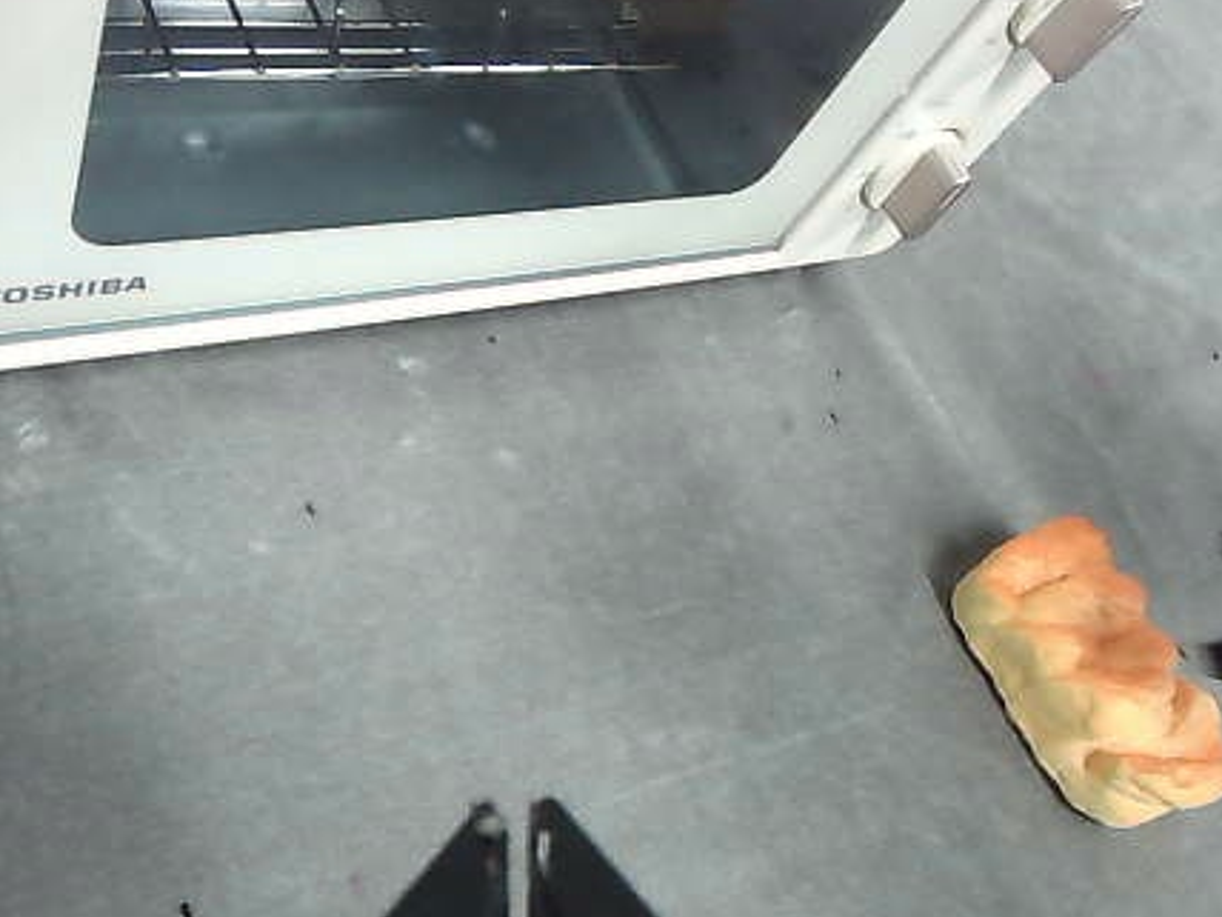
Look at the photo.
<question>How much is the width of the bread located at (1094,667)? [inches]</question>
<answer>around 2.3 in</answer>
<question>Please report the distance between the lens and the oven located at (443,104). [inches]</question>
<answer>around 18.1 in</answer>
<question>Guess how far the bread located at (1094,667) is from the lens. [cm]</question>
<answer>around 43.3 cm</answer>
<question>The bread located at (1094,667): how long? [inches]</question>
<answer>around 4.0 in</answer>
